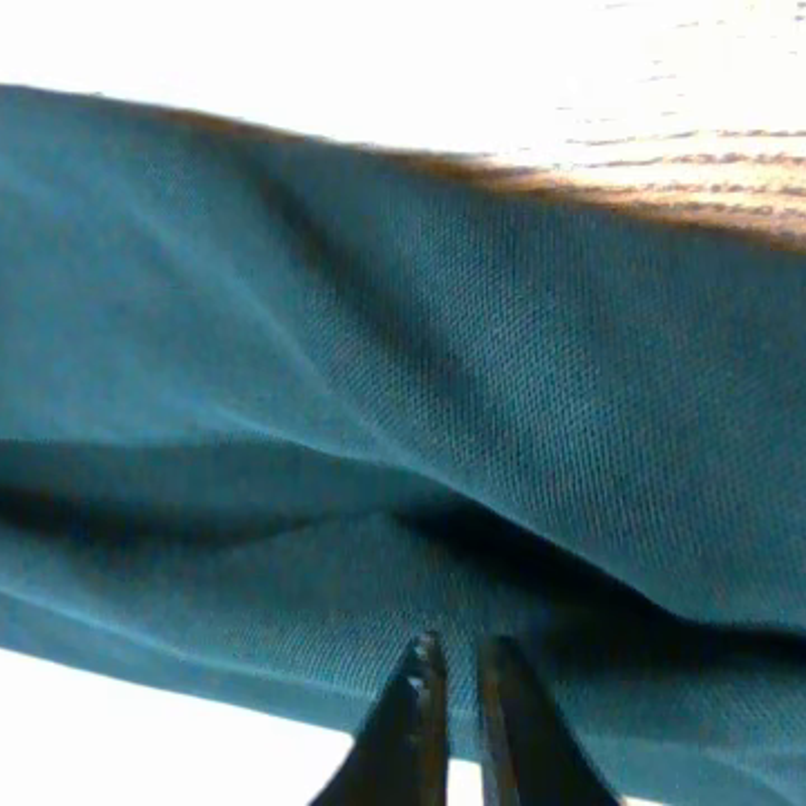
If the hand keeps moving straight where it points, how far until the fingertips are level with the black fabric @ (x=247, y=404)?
Looks like 6.0 cm.
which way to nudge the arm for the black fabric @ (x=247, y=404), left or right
It's left for the black fabric @ (x=247, y=404).
